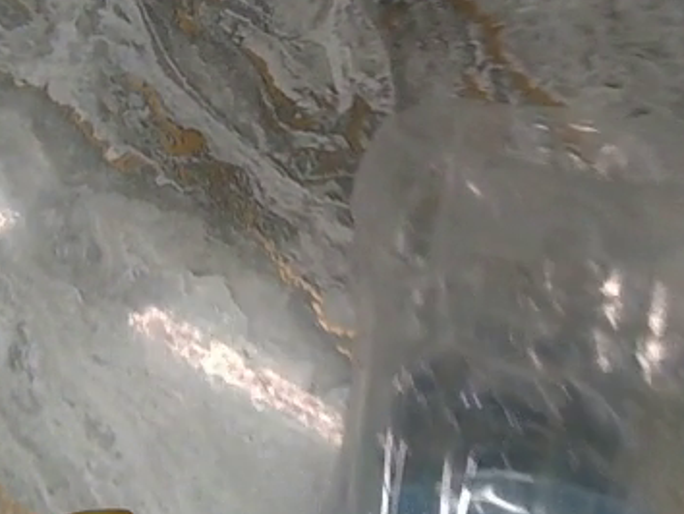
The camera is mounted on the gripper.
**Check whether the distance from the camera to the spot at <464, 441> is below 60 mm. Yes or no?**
no

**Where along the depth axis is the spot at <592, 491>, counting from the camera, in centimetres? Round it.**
around 13 cm

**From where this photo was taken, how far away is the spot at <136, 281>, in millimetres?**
around 139 mm

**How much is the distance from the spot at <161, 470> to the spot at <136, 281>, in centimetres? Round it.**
around 4 cm

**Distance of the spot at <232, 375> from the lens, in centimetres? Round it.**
around 15 cm

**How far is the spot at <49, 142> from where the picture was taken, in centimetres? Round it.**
around 13 cm

